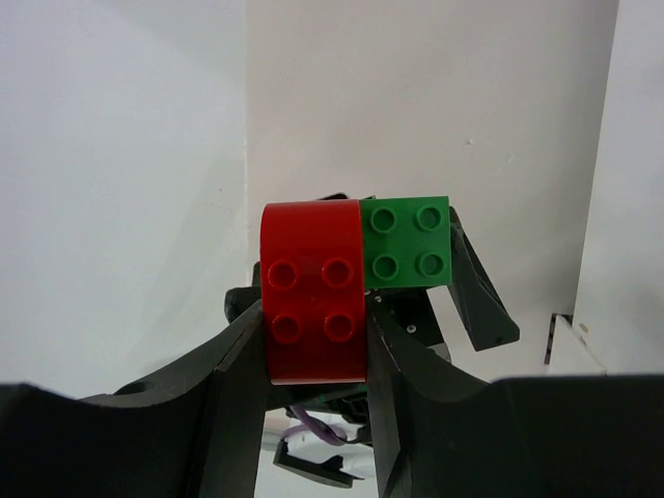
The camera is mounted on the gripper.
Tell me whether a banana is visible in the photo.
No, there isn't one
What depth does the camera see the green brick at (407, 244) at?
around 5.5 inches
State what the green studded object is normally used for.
Building toy structures
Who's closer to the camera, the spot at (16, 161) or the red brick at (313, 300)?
the red brick at (313, 300)
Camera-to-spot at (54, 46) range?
around 31.5 inches
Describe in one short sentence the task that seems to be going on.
A gripper seems to be grasping a red toy brick beside a green one, near another black device.
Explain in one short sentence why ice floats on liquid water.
Ice floats because it is less dense than liquid water.
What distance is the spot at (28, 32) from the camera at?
around 31.7 inches
